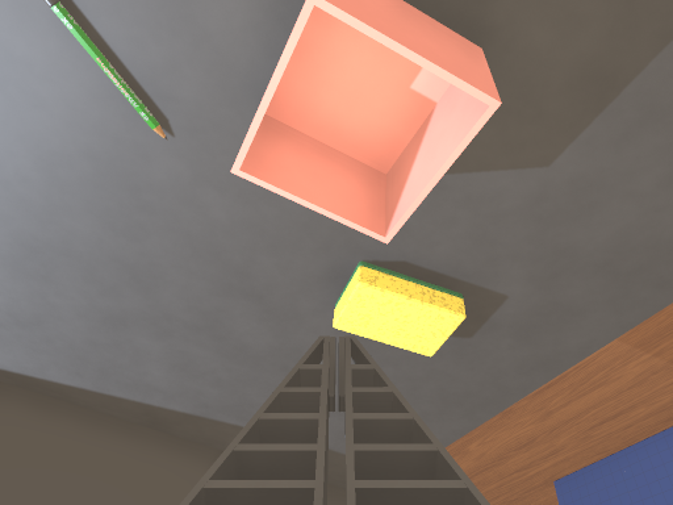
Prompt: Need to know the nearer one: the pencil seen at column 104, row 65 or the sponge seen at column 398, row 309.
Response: The pencil.

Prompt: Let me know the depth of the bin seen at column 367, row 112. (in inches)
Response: 15.1 in.

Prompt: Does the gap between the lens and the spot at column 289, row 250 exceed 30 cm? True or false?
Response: True.

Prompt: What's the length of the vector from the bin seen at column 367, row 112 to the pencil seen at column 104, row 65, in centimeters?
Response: 19.9 cm.

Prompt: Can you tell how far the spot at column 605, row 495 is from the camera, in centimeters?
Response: 206.6 cm.

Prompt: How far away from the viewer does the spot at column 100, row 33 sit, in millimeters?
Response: 362 mm.

